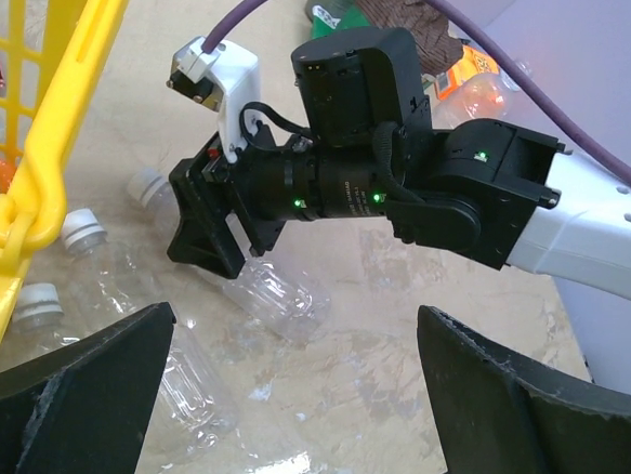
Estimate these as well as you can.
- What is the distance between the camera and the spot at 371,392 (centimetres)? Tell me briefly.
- The camera is separated from the spot at 371,392 by 45.7 centimetres.
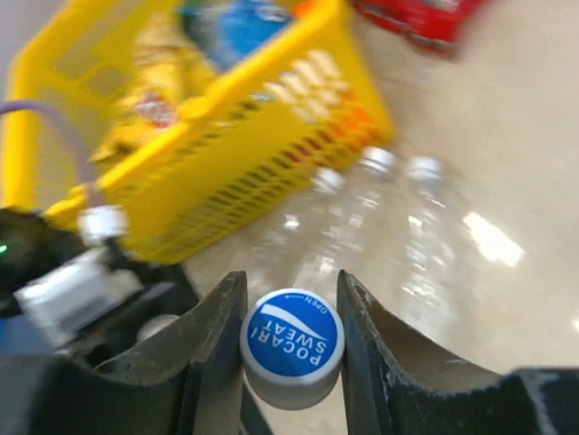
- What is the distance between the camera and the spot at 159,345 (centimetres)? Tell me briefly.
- The camera is separated from the spot at 159,345 by 8.6 centimetres.
